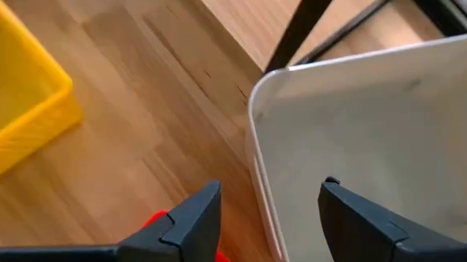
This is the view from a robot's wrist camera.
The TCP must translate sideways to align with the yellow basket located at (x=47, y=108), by 12.1 cm left.
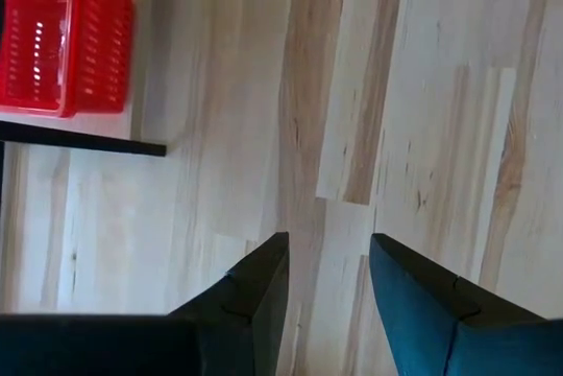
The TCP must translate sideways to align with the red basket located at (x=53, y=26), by 25.0 cm left.
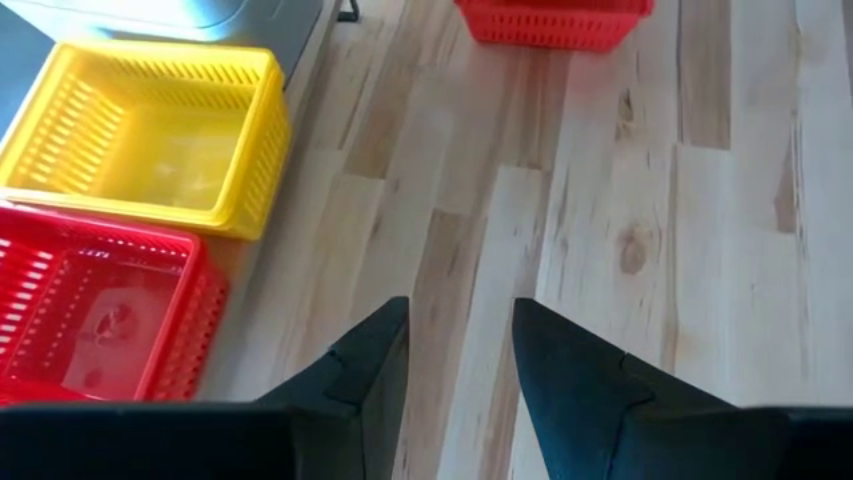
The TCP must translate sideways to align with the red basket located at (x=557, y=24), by 9.6 cm right.
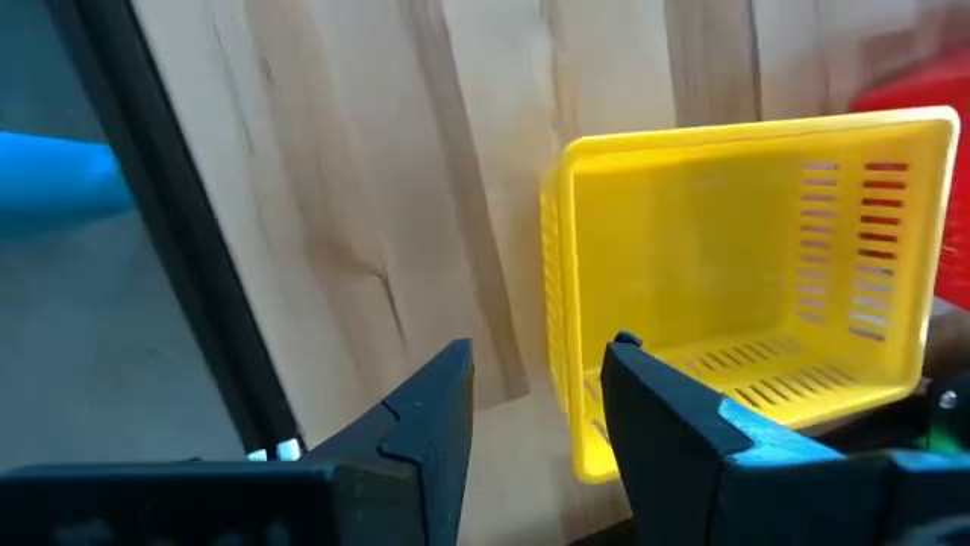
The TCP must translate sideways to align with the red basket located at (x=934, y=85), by 17.1 cm right.
